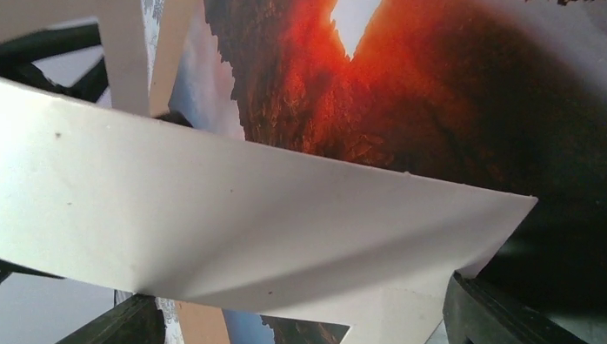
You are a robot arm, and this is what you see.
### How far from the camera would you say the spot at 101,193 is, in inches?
Roughly 3.3in

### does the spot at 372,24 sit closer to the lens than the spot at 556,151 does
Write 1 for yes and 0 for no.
0

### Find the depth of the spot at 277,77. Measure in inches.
Roughly 6.6in

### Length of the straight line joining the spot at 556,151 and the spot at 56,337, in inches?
Roughly 30.3in

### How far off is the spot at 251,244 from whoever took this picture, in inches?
Roughly 3.5in

